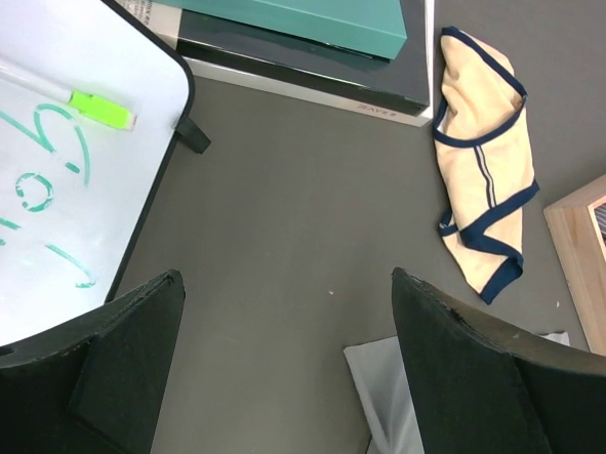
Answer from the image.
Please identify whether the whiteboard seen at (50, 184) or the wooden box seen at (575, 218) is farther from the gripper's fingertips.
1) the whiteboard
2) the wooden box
2
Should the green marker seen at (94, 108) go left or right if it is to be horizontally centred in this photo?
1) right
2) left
1
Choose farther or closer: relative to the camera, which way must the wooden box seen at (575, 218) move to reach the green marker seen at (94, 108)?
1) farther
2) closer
2
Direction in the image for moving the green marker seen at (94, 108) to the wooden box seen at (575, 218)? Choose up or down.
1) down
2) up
1
